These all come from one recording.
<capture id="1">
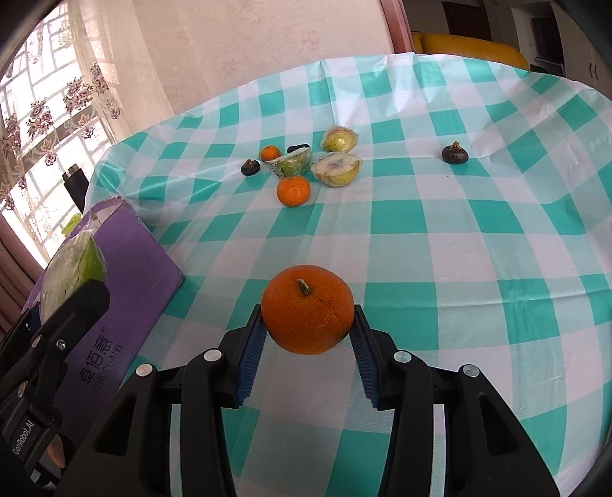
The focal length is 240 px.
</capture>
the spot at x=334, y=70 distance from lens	36.5cm
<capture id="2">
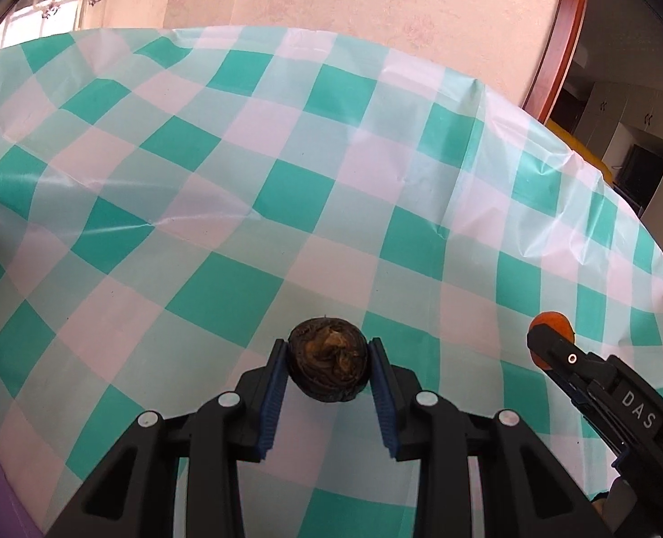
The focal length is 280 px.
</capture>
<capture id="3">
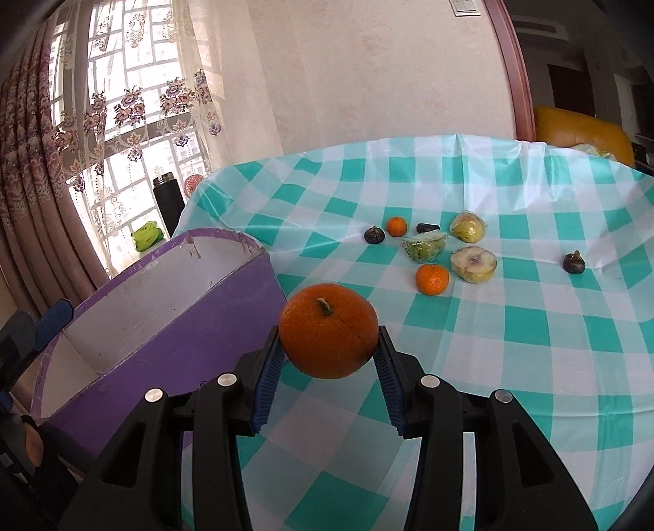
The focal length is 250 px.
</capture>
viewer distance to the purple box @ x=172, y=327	15.1cm
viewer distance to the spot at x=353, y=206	50.5cm
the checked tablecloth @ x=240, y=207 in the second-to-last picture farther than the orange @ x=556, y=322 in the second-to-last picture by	8.5cm
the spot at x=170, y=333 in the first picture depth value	20.4cm
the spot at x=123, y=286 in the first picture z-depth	18.2cm
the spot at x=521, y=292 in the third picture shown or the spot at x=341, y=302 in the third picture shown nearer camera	the spot at x=341, y=302 in the third picture shown
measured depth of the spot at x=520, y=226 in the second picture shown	23.5cm
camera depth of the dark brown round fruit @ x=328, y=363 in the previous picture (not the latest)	10.5cm
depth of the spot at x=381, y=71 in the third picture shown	68.5cm
